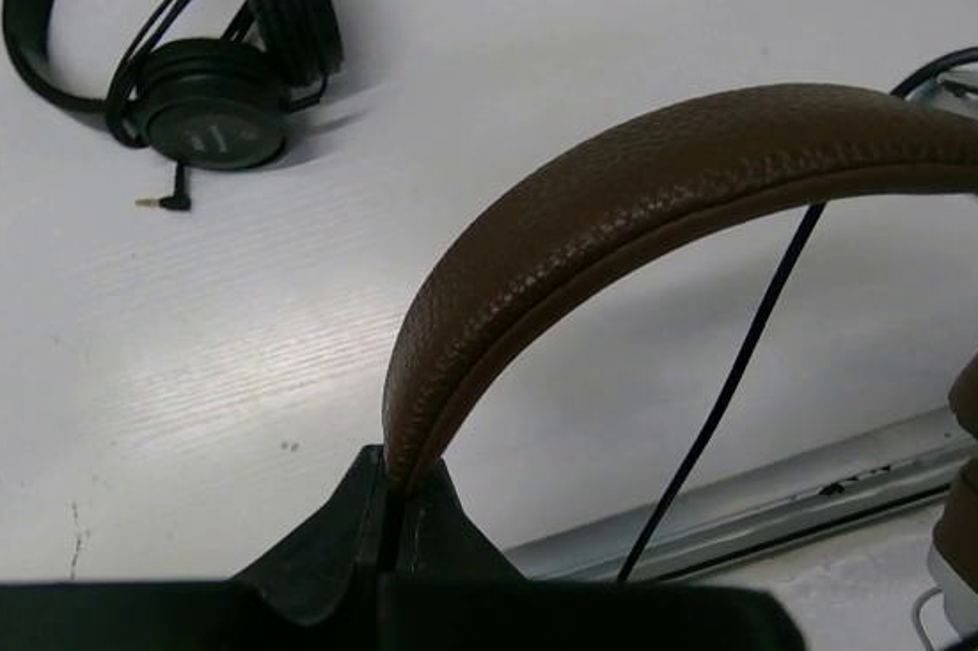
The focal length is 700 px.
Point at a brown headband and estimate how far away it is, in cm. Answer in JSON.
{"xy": [691, 169], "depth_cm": 9.2}
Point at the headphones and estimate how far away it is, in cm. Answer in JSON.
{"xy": [206, 101], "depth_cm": 29.1}
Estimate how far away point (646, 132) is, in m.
0.101
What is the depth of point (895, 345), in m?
0.341
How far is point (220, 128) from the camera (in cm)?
30.7
